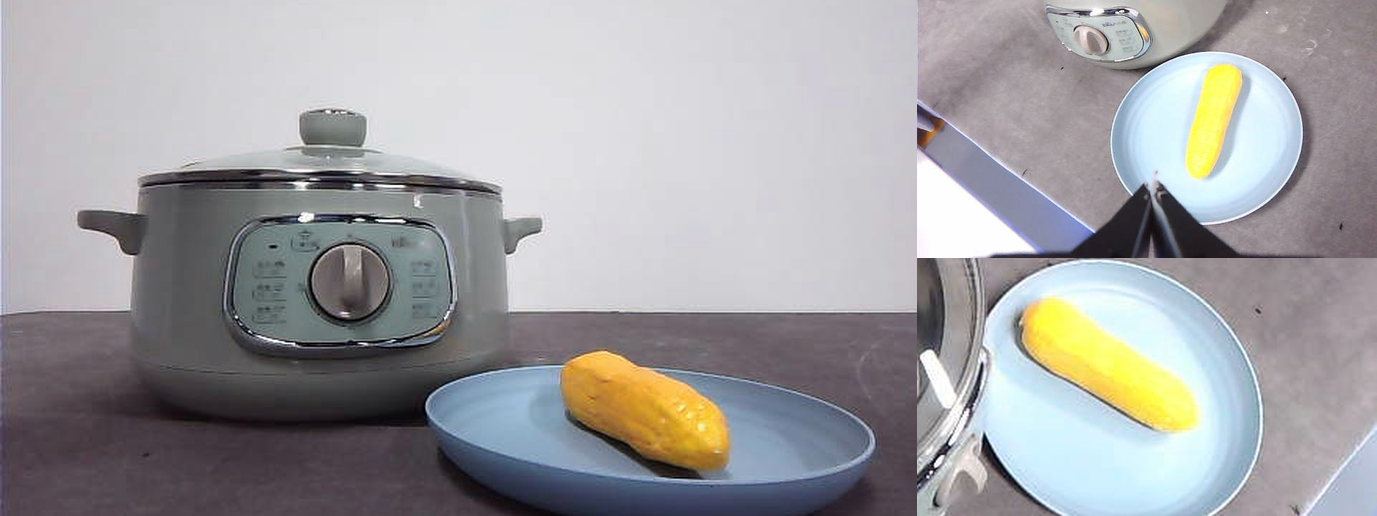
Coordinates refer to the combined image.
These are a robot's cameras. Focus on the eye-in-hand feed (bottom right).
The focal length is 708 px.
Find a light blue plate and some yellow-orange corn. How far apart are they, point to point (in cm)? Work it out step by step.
Light blue plate: pixel (1199, 469), depth ≈ 48.1 cm
Yellow-orange corn: pixel (1105, 366), depth ≈ 45.6 cm
Difference across the image ≈ 9.2 cm
Depth difference = 48.1 - 45.6 = 2.5 cm
Distance = √(difference across the image² + depth difference²) = √(9.2² + 2.5²) = 9.5 cm
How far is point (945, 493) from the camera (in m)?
0.338
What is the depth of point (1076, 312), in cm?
46.5
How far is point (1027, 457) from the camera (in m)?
0.451
